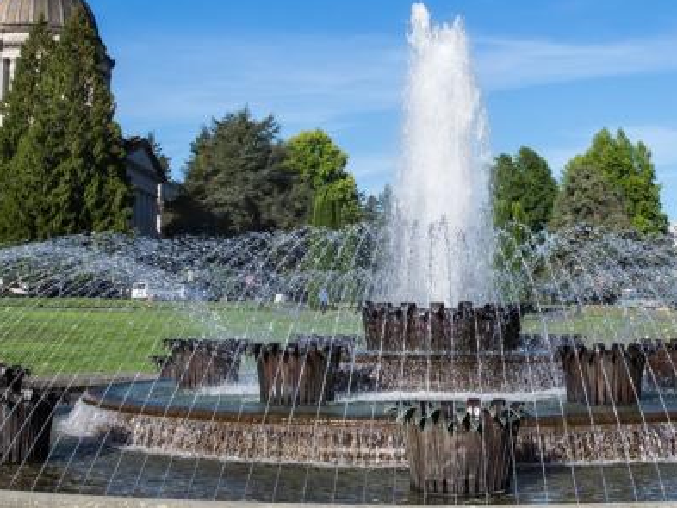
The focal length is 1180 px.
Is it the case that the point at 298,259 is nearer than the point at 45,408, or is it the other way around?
the point at 45,408

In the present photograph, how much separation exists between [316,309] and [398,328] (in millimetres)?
32596

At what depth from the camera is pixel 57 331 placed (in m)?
41.6

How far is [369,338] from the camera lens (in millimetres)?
18639

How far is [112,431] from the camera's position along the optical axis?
15.0 metres

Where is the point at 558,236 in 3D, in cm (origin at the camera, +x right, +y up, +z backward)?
(1378, 108, -7262)

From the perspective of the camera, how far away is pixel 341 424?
13.2 metres

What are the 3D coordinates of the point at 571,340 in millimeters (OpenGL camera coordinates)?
(3725, -1382, -18598)

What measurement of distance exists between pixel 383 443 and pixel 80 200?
55652 millimetres

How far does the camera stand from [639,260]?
6566 cm

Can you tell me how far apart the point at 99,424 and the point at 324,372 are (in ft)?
9.63

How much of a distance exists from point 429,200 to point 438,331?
995cm

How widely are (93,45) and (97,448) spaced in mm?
58422

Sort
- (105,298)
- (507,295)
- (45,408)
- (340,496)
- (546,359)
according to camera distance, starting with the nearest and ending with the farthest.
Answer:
1. (340,496)
2. (45,408)
3. (546,359)
4. (507,295)
5. (105,298)

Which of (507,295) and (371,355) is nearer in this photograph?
(371,355)

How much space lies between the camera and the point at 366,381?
1763 centimetres

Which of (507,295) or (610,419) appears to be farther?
(507,295)

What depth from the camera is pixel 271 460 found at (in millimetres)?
13402

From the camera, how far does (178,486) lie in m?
12.2

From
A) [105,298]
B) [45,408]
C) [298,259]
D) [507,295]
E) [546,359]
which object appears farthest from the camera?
[298,259]

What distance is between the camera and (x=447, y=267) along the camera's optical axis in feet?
76.0

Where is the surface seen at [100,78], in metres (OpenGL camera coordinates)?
(-13.72, 10.21, -69.91)

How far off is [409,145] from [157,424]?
16.3m
